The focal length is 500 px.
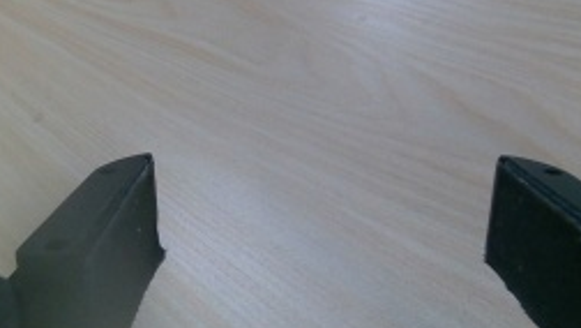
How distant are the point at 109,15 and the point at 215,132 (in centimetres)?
12.6

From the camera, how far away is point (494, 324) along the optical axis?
14.2 centimetres

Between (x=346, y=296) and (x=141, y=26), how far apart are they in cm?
18.9

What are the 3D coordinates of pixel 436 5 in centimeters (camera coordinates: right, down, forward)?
(6.7, -7.3, 23.1)

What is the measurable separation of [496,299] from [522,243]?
0.212ft

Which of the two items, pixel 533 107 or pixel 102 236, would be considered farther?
pixel 533 107

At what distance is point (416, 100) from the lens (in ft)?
0.650

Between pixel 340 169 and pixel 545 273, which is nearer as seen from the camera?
pixel 545 273

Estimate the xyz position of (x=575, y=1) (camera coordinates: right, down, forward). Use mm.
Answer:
(122, -70, 215)

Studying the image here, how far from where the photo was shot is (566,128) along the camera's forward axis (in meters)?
0.177

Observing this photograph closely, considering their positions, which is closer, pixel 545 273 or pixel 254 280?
pixel 545 273

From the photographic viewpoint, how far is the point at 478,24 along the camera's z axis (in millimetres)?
218

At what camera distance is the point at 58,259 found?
0.065 metres

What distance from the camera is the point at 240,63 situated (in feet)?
0.764

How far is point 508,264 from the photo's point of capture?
0.312 feet

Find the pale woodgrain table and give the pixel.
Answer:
[436,26]

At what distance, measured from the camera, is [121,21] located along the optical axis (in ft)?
0.904

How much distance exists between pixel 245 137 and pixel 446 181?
80mm
